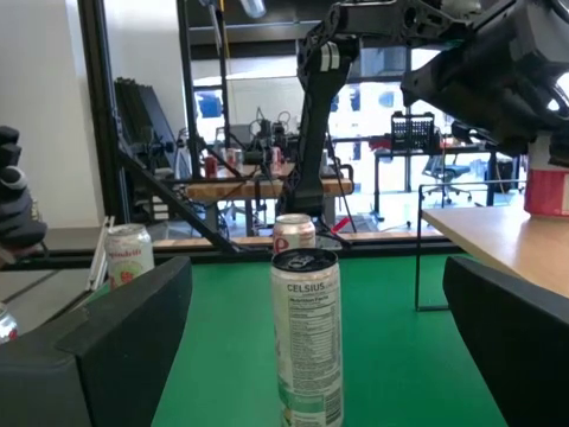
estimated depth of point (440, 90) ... 0.380 m
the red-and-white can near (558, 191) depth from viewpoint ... 0.415 m
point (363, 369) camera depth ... 0.449 m
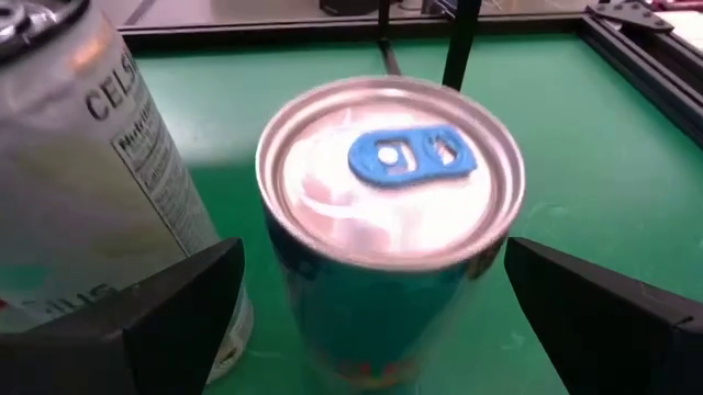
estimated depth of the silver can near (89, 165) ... 0.077 m
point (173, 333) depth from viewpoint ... 0.071 m
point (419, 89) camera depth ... 0.109 m
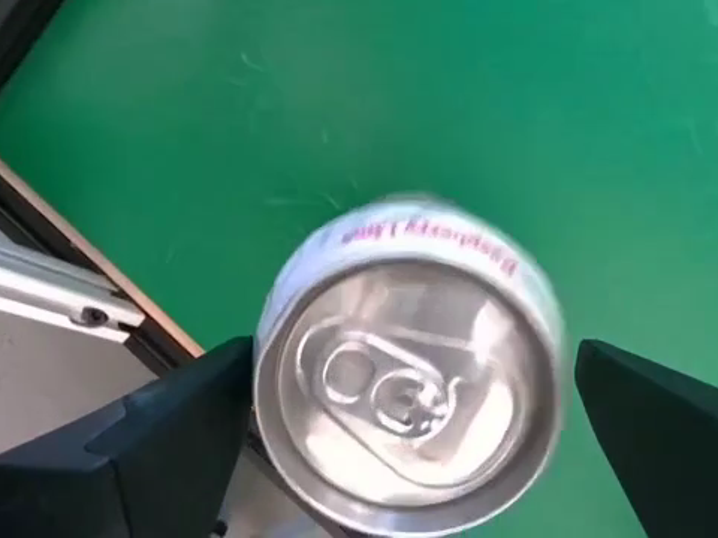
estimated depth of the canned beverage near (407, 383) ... 0.091 m
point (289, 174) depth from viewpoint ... 0.254 m
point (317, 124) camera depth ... 0.248 m
